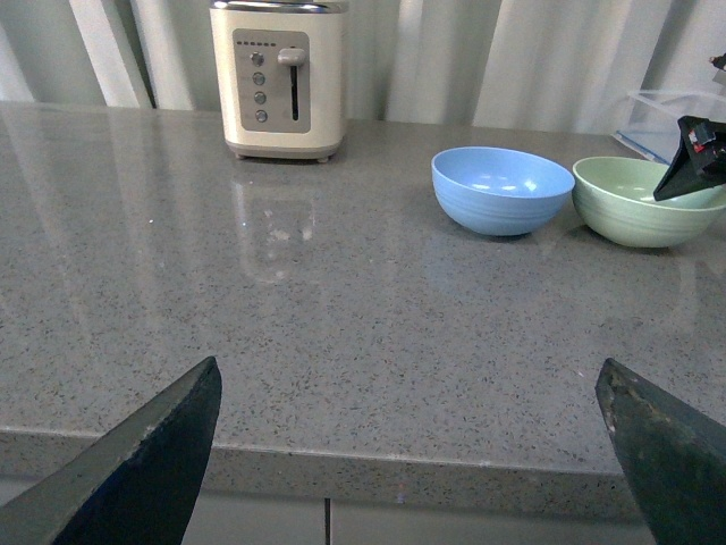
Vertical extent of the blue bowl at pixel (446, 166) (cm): 5.6
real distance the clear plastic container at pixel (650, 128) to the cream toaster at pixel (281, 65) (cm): 55.7
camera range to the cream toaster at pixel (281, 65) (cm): 50.0
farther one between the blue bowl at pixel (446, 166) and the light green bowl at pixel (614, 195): blue bowl
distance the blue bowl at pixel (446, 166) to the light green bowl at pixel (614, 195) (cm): 15.7
